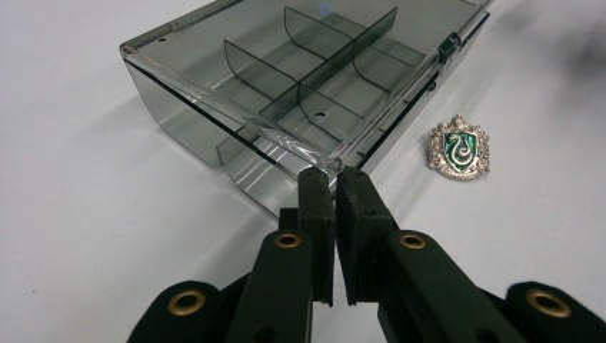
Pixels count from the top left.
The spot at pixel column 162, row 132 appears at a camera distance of 18.2 cm.
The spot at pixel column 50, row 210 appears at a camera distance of 15.0 cm.
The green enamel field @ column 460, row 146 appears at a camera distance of 17.7 cm.
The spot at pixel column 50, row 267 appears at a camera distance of 13.4 cm.
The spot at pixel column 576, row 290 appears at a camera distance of 14.4 cm.
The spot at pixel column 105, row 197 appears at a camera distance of 15.5 cm.
